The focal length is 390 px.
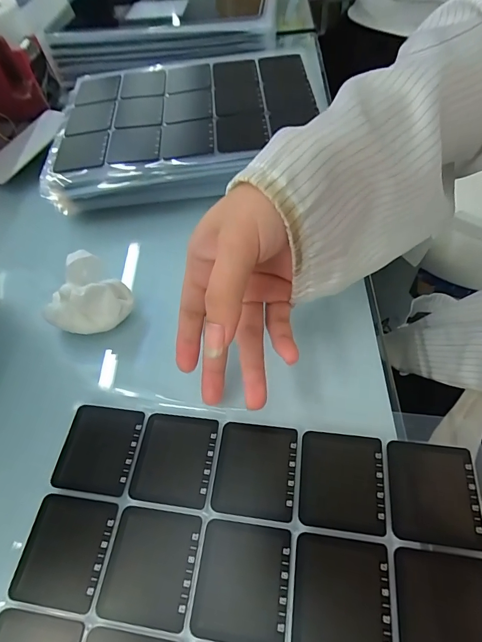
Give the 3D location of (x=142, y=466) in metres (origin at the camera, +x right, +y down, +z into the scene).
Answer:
(-0.064, 0.094, 0.251)

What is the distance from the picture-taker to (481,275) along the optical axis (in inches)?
27.85

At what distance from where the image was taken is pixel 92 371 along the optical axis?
0.319 meters

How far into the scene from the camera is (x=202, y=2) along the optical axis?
0.629 m

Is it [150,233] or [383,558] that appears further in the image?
[150,233]

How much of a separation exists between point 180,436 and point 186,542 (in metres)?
0.062

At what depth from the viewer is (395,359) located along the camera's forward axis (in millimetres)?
426

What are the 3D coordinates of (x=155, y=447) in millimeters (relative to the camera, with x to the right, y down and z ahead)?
(-57, 84, 256)

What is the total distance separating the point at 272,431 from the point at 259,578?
82 mm

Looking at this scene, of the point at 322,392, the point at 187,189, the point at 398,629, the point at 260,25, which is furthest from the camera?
the point at 260,25

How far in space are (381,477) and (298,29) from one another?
648 mm

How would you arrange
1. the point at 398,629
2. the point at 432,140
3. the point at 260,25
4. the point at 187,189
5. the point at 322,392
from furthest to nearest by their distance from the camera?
the point at 260,25
the point at 187,189
the point at 322,392
the point at 432,140
the point at 398,629

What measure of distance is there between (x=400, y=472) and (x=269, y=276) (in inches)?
5.74

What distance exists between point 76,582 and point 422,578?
0.191 metres

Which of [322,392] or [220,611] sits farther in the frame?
[322,392]

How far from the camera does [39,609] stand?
21.3 centimetres

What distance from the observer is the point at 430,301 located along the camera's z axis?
0.511 metres

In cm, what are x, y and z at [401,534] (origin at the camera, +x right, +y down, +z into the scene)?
(9.1, 12.1, 21.9)

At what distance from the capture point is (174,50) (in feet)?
1.670

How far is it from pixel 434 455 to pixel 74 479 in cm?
22.8

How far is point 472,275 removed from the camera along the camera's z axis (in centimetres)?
72.7

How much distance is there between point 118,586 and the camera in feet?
0.709

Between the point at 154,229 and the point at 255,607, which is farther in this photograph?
the point at 154,229
